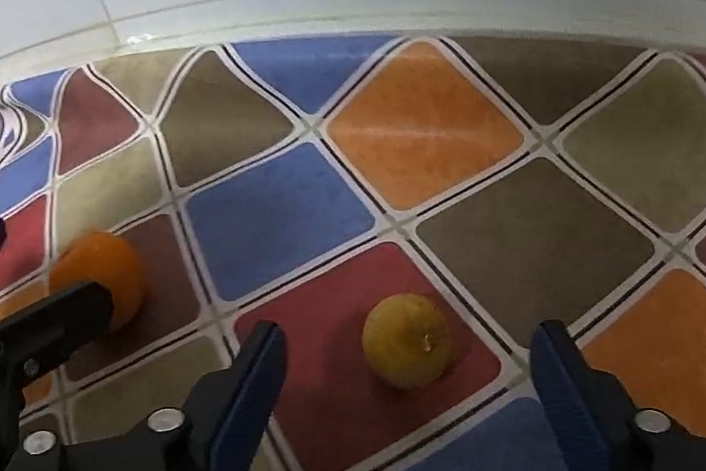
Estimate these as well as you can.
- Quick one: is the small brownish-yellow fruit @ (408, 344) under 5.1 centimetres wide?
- Yep.
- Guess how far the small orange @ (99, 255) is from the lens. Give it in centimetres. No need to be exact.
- 14 centimetres.
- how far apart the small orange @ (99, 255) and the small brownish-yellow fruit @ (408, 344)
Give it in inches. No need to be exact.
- 4 inches.
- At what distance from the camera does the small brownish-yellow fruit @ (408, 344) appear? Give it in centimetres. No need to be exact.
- 12 centimetres.
